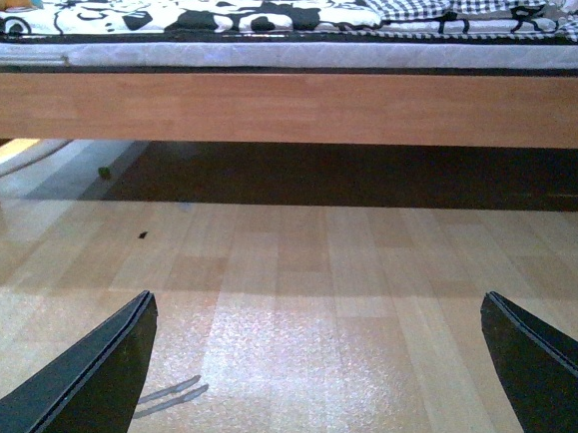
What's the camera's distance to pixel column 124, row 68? 38.2 in or so.
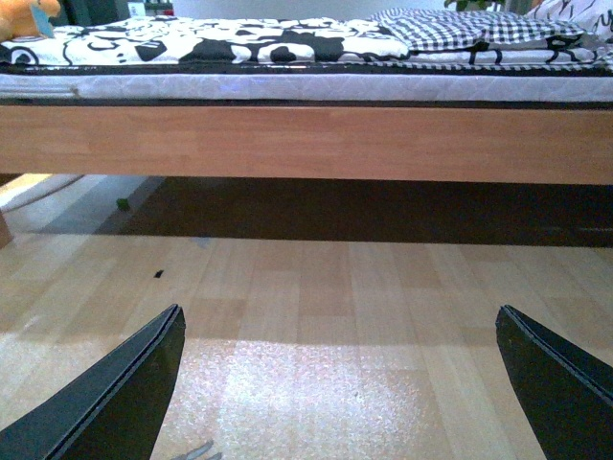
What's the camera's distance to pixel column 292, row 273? 40.5 in or so.
